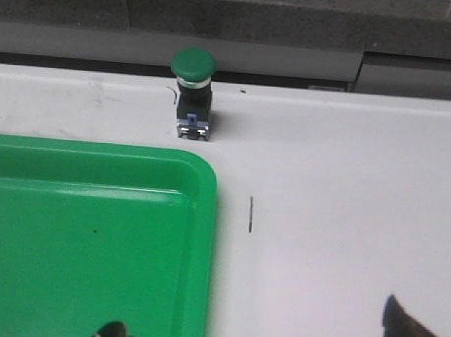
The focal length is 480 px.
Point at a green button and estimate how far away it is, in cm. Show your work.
Location: (193, 64)
Opposite edges: (173, 58), (214, 71)
Size in pixels = √((214 − 173)² + (71 − 58)²) = 43 px
Physical size ≈ 3.7 cm
Depth = focal length × physical size / size in pixels = 480 × 3.7 / 43 = 41.3 cm
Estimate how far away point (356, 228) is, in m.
0.414
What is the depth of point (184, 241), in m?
0.388
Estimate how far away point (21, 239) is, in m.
0.378
